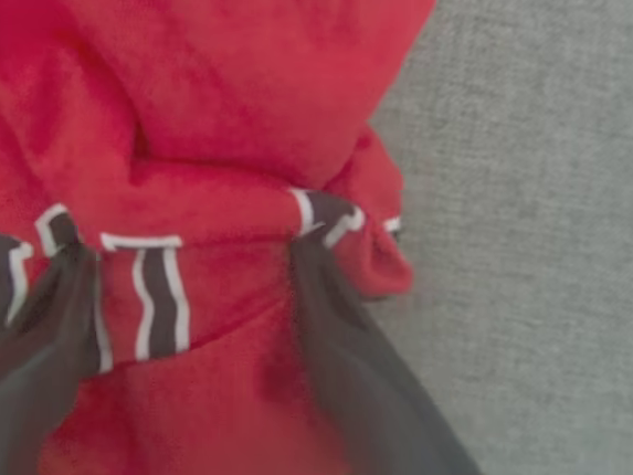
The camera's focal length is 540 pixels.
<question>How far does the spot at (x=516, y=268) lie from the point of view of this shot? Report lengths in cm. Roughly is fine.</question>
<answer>11 centimeters.</answer>
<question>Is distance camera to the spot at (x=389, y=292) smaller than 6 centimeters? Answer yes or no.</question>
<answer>No.</answer>
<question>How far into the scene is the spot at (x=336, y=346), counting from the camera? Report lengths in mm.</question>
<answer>82 millimeters.</answer>
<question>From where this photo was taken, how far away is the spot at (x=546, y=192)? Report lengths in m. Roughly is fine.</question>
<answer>0.11 meters.</answer>
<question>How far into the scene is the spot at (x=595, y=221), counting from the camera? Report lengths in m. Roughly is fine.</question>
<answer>0.11 meters.</answer>
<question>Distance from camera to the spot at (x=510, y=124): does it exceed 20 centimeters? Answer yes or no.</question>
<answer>No.</answer>
